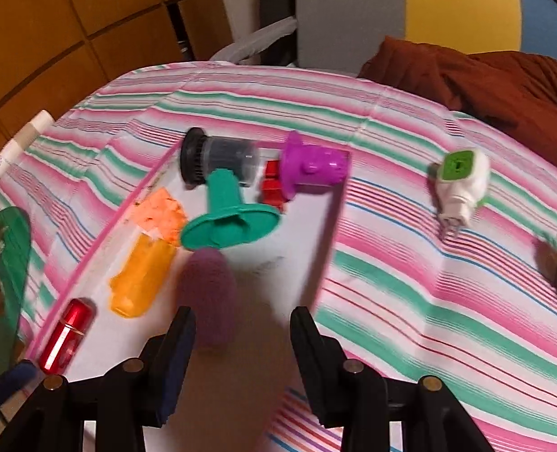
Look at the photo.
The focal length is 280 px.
Operator: Could you tell me how far apart the purple brush near (208, 294) and the spot at (177, 178) really are? (Unit: metres)
Robot: Close to 0.163 meters.
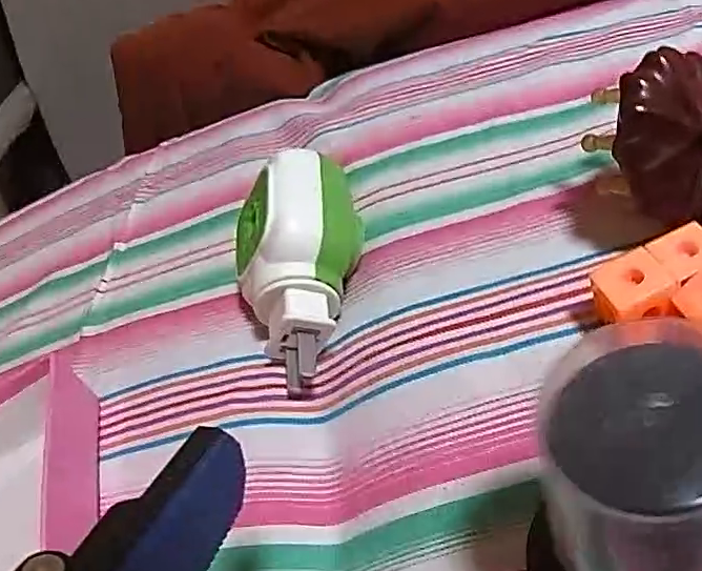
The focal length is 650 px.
Operator: Could you tell me how far apart the spot at (491, 40) and the spot at (331, 283) really are? (Unit: metres)
Robot: Close to 0.210 meters.
